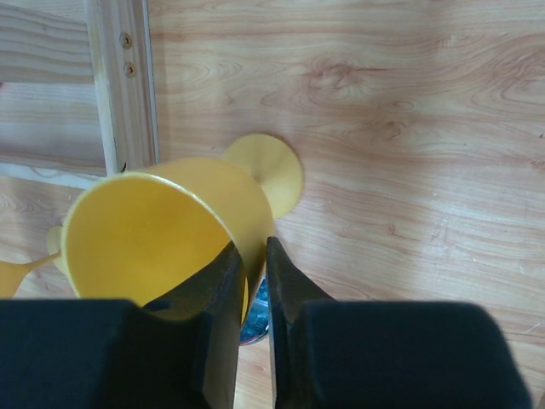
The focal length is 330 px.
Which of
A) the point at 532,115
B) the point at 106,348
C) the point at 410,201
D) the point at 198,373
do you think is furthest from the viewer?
the point at 410,201

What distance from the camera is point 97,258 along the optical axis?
15.5cm

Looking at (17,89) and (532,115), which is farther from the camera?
(17,89)

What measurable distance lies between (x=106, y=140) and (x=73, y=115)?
113 millimetres

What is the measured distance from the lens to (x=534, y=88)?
198 mm

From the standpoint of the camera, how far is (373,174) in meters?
0.251

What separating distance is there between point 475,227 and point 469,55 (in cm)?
11.4

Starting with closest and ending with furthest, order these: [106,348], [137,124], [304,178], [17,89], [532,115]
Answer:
[106,348] → [532,115] → [304,178] → [137,124] → [17,89]

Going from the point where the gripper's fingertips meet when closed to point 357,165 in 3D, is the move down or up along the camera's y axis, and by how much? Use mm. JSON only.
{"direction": "up", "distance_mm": 48}

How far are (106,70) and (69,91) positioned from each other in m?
0.119

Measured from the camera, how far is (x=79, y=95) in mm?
345

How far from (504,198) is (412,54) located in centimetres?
11.4

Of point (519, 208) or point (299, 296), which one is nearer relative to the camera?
point (299, 296)

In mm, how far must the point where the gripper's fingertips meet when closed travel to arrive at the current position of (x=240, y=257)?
27

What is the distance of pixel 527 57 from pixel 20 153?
1.695 ft

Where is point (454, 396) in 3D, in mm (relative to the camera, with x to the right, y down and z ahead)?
(16, 17, 28)

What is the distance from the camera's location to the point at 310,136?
26.2 centimetres

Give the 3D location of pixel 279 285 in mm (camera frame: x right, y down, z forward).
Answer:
(3, 23, 90)

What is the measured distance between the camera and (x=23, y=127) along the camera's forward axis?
1.311ft

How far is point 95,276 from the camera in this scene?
153 mm

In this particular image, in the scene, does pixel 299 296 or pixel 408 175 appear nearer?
pixel 299 296

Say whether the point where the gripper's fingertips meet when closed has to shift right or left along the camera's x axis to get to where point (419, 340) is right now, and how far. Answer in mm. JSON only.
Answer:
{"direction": "right", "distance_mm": 21}

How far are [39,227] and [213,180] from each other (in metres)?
0.432

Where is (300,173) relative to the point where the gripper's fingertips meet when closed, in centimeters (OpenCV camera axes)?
(3.1, -4.3, 12.3)

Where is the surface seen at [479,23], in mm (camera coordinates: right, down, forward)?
(128, -109, 200)

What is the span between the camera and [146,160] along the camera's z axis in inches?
12.49

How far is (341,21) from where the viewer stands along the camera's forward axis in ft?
0.757
